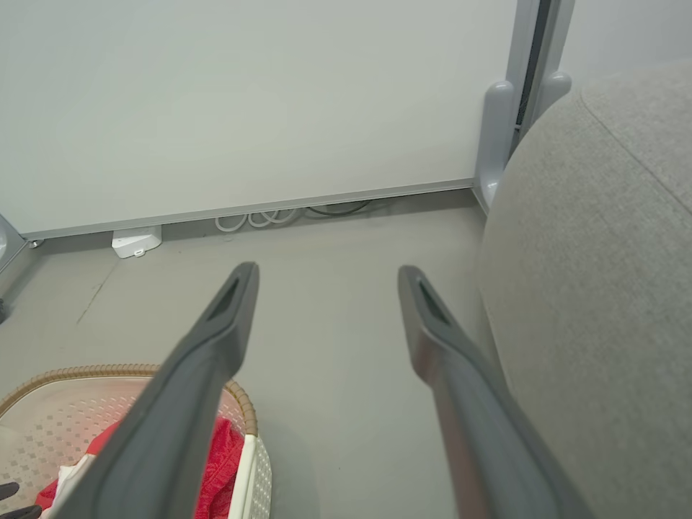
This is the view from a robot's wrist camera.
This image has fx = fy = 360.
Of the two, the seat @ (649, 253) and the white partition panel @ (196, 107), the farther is the white partition panel.
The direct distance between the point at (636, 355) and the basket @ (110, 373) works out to 43.5 cm.
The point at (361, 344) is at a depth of 51.7 cm.
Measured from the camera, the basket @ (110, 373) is 35.6 cm away.
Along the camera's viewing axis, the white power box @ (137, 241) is 71.0 cm out.
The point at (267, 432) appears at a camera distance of 44.2 cm.
